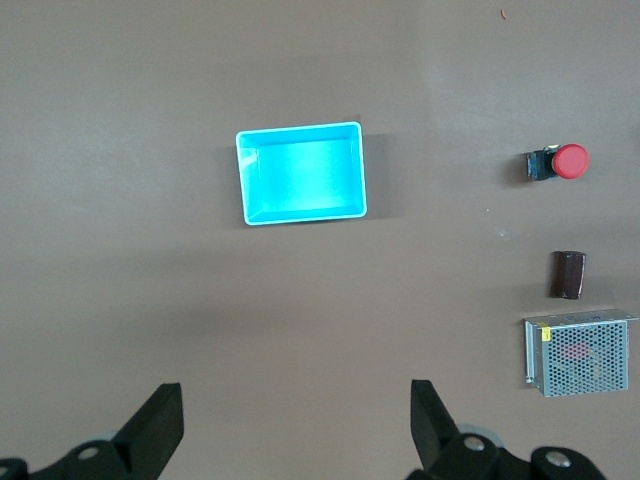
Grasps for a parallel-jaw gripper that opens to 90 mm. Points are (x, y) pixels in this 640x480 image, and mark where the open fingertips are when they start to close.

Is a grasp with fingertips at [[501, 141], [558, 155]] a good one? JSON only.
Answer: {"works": false, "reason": "finger_hits_object"}

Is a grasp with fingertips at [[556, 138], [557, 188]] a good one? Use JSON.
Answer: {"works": true}

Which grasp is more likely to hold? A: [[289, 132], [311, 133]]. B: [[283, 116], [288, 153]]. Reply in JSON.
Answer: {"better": "B", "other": "too_narrow"}

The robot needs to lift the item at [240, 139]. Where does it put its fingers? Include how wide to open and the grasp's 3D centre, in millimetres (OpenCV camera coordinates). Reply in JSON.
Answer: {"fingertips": [[299, 121], [301, 144]], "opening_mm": 27, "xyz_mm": [-27, -136, 473]}

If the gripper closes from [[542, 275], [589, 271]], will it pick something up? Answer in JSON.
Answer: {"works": true}

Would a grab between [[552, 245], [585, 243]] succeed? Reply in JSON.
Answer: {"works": false, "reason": "slips"}

